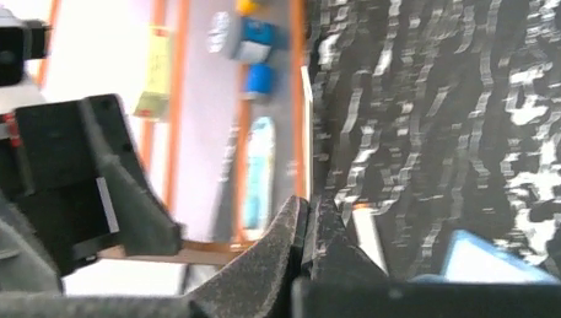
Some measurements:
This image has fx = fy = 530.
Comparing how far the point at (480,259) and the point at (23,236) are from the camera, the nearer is the point at (23,236).
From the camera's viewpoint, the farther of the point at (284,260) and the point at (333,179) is the point at (333,179).
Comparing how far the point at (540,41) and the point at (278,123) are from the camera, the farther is the point at (278,123).
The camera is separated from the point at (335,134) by 587 mm.
